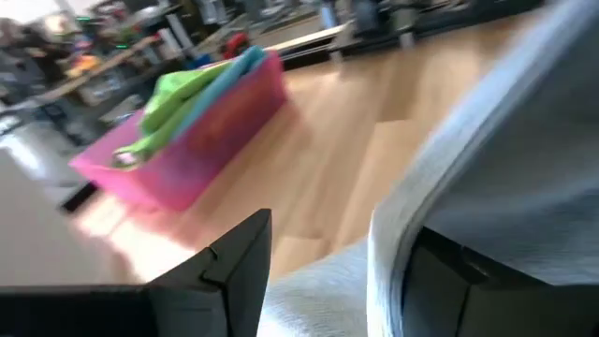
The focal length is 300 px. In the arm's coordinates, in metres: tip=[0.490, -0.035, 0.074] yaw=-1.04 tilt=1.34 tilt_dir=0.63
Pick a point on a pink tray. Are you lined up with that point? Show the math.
Pink tray: at (167, 183)
Where the gripper would land if lowered vertically: (377, 328)
Offset right in the picture ~ -0.177 m
Offset up in the picture ~ 0.167 m
Picture right, in the arm's axes = (cos(yaw), sin(yaw)) = (cos(-1.04), sin(-1.04)) = (0.506, -0.862)
Picture up, in the arm's axes = (-sin(yaw), cos(yaw)) = (0.862, 0.506)
Move = offset right * picture right + offset up * picture up = -0.177 * (0.506, -0.862) + 0.167 * (0.862, 0.506) = (0.054, 0.237) m
Goal = tip + move = (0.490, -0.035) + (0.054, 0.237) = (0.544, 0.202) m
Distance to move = sqrt(0.054**2 + 0.237**2) = 0.243 m
Lined up (within 0.02 m)? 0.243 >= 0.02, so no
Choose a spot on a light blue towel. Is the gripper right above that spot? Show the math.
Light blue towel: at (250, 59)
Where the gripper would land if lowered vertically: (377, 328)
Offset right in the picture ~ -0.078 m
Offset up in the picture ~ 0.309 m
Picture right, in the arm's axes = (cos(yaw), sin(yaw)) = (cos(-1.04), sin(-1.04)) = (0.506, -0.862)
Picture up, in the arm's axes = (-sin(yaw), cos(yaw)) = (0.862, 0.506)
Move = offset right * picture right + offset up * picture up = -0.078 * (0.506, -0.862) + 0.309 * (0.862, 0.506) = (0.227, 0.224) m
Goal = tip + move = (0.490, -0.035) + (0.227, 0.224) = (0.717, 0.189) m
Distance to move = sqrt(0.227**2 + 0.224**2) = 0.319 m
Lined up (within 0.02 m)? 0.319 >= 0.02, so no
